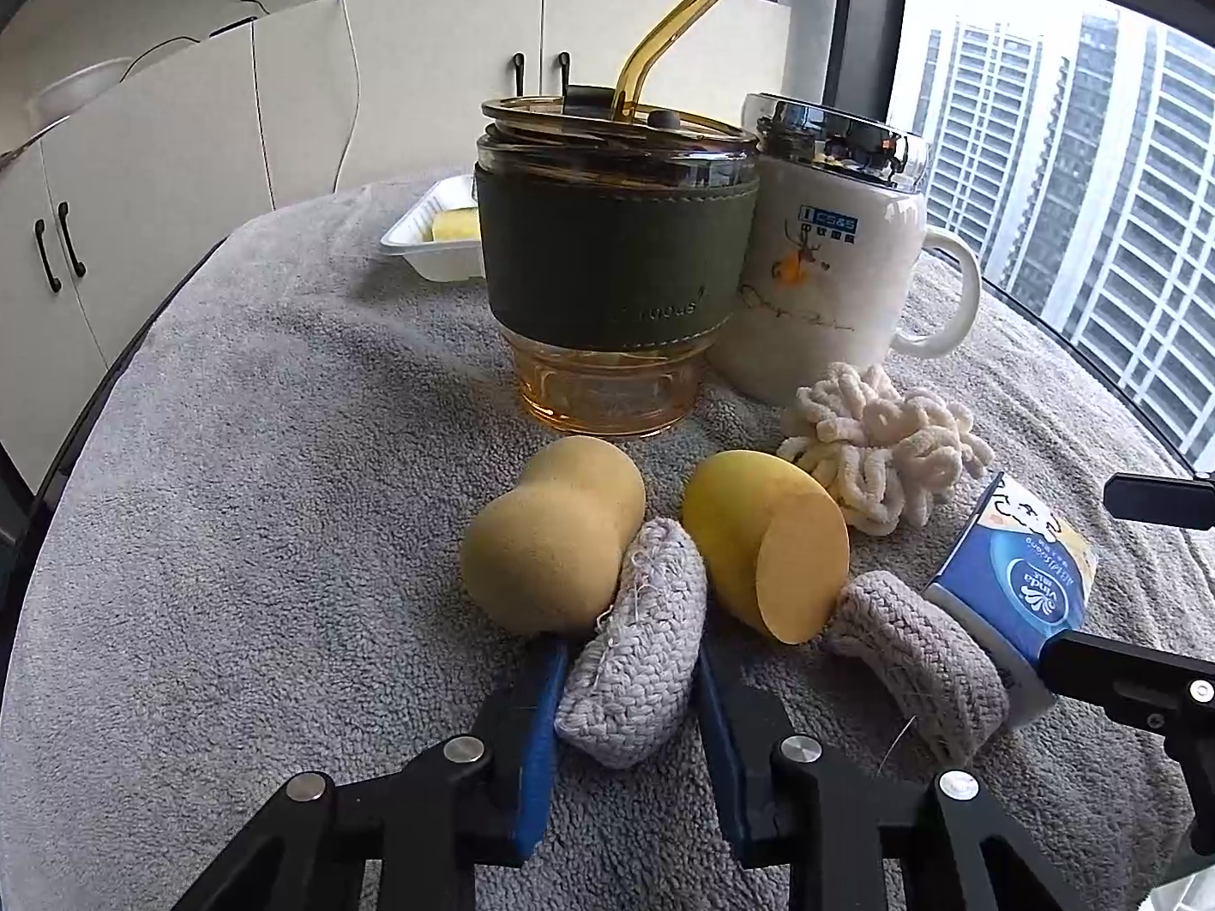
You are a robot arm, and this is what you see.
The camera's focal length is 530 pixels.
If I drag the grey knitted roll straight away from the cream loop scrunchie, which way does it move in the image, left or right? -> Left.
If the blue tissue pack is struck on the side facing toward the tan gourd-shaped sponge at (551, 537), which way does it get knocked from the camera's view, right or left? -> Right.
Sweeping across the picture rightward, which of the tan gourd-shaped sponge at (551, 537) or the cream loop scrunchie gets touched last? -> The cream loop scrunchie.
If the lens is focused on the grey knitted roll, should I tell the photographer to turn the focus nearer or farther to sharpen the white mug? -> Farther.
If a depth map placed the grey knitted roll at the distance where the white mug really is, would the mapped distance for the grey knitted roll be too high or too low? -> Too high.
